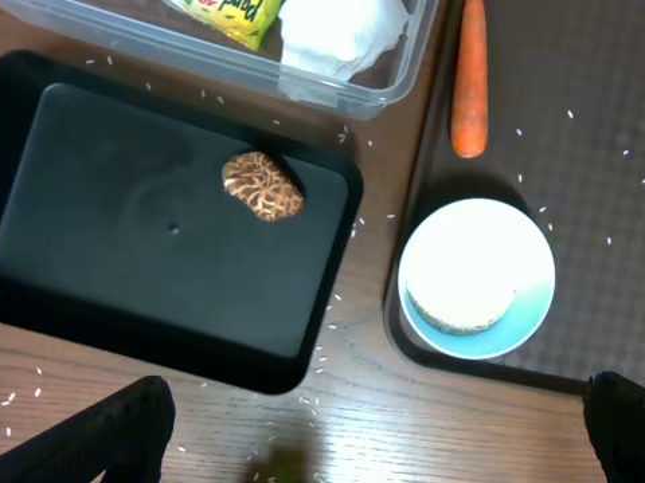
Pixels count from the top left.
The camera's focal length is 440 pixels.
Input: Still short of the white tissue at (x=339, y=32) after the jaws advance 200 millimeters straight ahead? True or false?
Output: true
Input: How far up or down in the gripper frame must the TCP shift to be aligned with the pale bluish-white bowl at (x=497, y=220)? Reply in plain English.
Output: It's 62 millimeters down.
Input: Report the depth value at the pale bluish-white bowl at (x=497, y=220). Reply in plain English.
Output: 339 millimeters, roughly.
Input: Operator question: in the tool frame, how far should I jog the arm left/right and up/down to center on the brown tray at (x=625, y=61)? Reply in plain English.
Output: Shift 215 millimeters right and 48 millimeters up.
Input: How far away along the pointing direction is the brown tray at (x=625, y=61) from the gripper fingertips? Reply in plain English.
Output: Estimated 340 millimeters.
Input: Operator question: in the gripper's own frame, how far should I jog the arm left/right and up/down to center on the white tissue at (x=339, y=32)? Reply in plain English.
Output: Go 30 millimeters left and 70 millimeters up.
